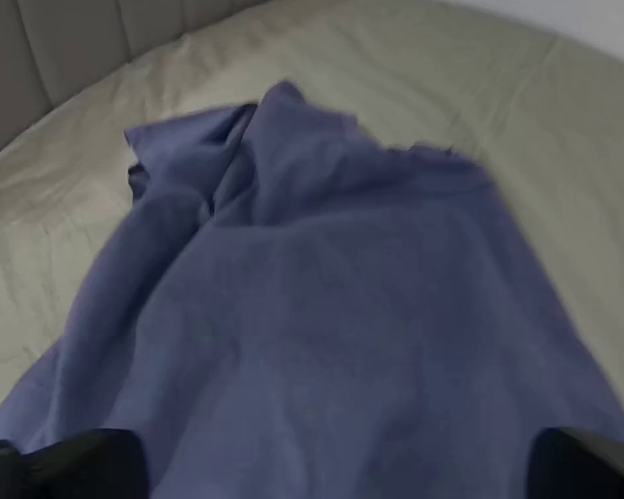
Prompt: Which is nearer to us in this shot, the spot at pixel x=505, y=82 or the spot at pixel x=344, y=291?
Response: the spot at pixel x=344, y=291

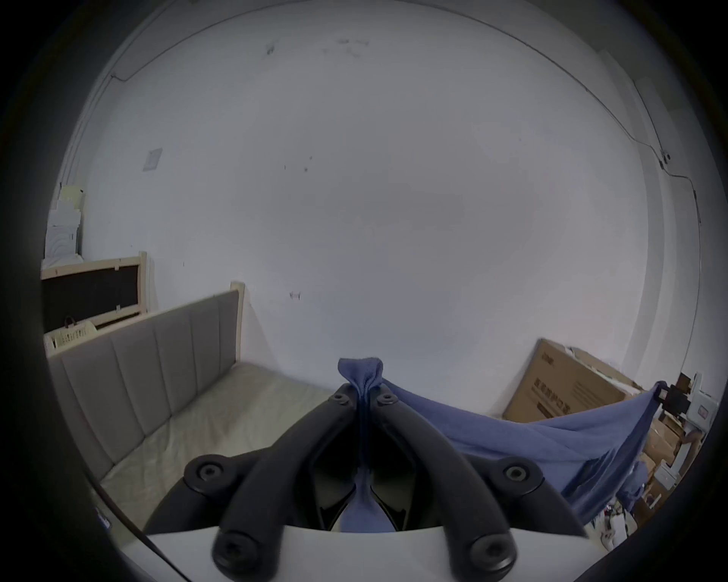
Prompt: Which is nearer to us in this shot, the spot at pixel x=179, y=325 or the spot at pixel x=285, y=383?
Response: the spot at pixel x=179, y=325

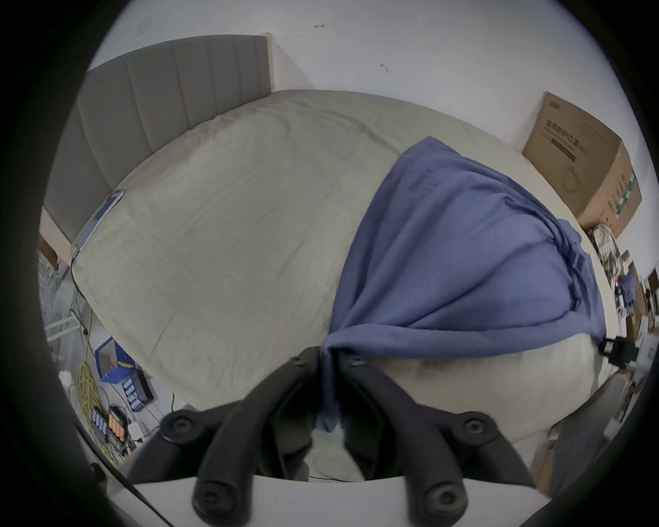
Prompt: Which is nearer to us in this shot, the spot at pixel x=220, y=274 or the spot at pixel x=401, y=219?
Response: the spot at pixel x=220, y=274

